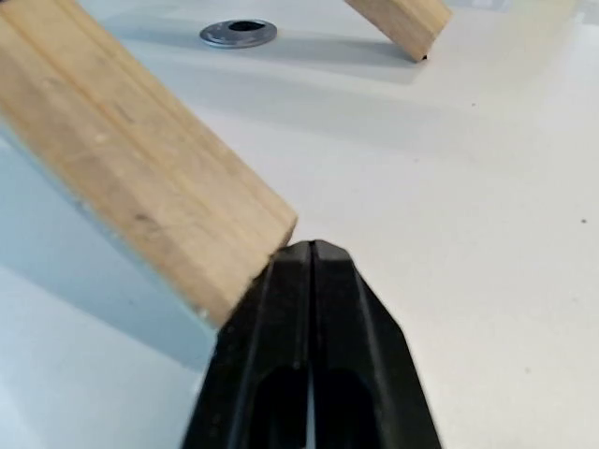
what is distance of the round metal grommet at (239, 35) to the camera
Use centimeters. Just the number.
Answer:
22.6
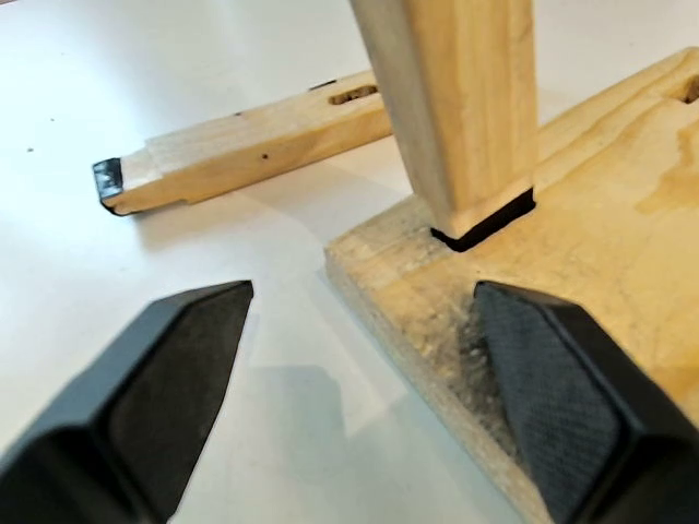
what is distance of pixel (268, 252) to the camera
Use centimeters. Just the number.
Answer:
15.0
